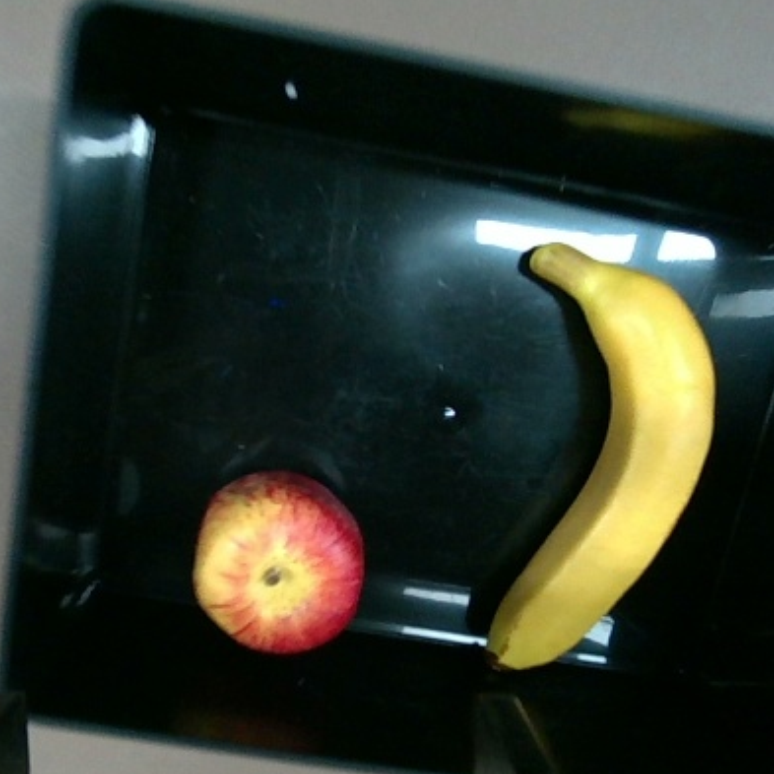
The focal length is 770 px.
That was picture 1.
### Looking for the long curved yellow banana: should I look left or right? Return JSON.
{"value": "right"}

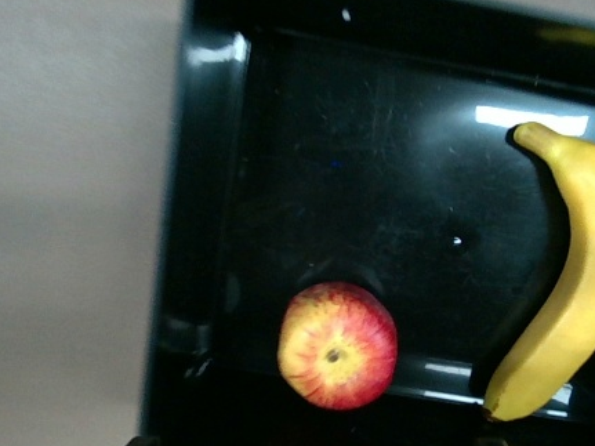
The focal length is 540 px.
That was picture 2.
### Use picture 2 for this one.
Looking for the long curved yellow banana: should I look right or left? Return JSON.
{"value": "right"}

